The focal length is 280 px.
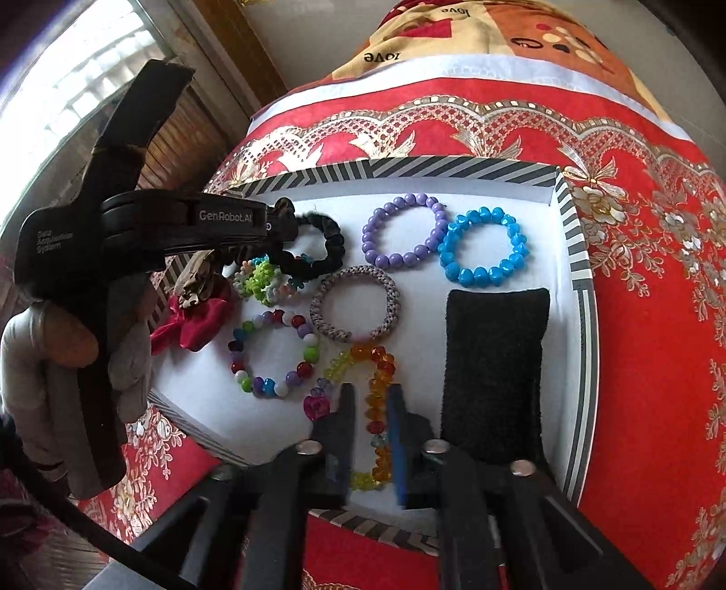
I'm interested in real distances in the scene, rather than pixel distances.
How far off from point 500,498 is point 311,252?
203 mm

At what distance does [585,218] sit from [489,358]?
0.514 ft

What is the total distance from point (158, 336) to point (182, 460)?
4.31 inches

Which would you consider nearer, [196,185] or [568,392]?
[568,392]

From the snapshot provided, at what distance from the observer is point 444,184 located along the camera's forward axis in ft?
0.63

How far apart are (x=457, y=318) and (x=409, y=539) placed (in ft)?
0.33

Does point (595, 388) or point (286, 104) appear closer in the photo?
point (595, 388)

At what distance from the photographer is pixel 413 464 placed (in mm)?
72

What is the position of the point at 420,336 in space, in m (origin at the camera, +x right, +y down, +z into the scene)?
(0.031, 0.008, 0.154)

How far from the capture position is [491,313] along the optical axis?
0.12m

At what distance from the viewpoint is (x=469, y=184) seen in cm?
18.3

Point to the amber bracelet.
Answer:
(379,400)

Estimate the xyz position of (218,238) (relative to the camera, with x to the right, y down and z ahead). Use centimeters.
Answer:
(-6.0, -3.4, 10.0)

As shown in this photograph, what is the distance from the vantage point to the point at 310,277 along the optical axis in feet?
0.63

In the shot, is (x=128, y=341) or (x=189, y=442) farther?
(x=189, y=442)

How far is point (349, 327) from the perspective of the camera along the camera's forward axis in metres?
0.17

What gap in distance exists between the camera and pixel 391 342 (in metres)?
0.16

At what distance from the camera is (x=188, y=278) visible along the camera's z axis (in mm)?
197
